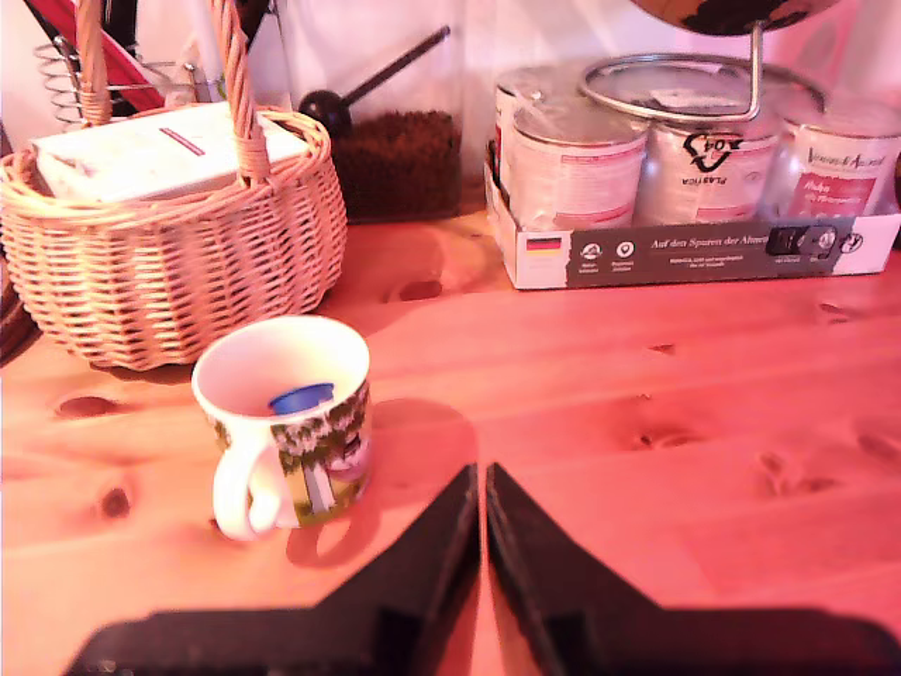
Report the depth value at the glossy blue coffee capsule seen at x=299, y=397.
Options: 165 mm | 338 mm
338 mm
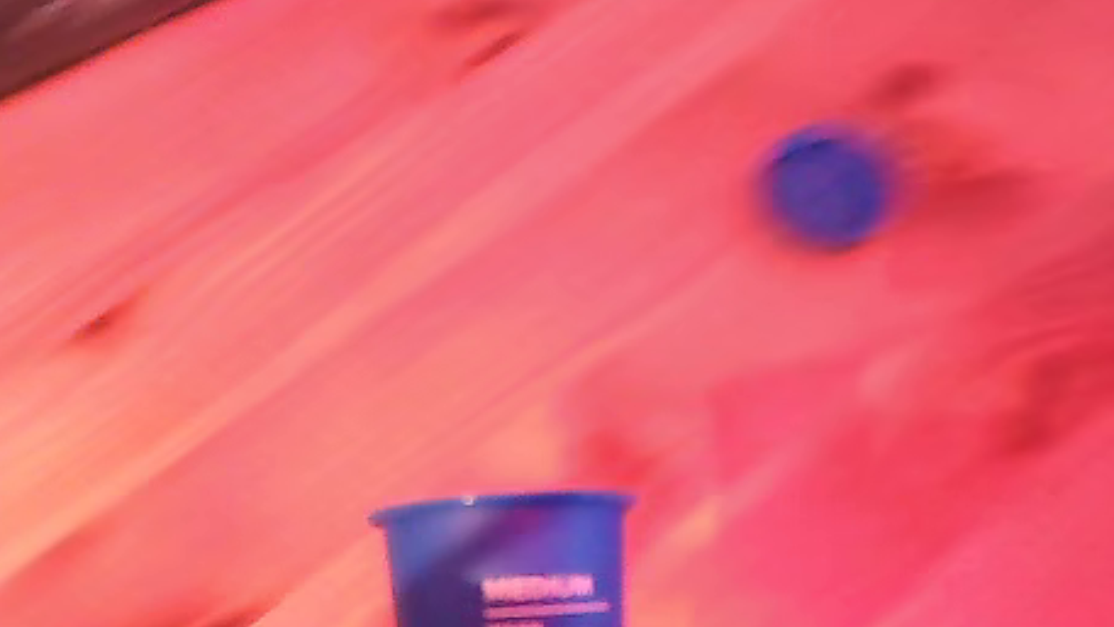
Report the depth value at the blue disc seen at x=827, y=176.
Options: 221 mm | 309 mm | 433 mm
309 mm
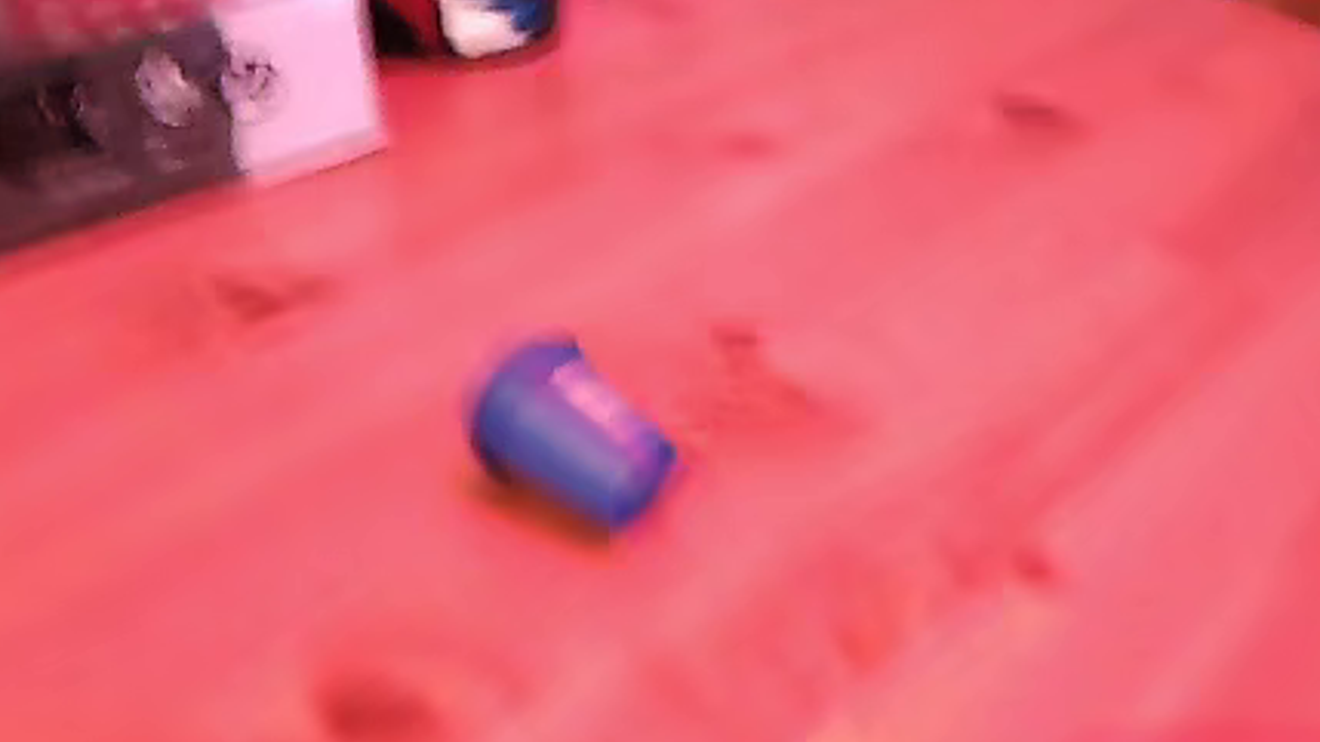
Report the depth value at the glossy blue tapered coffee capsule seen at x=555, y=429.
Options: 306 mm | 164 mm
306 mm
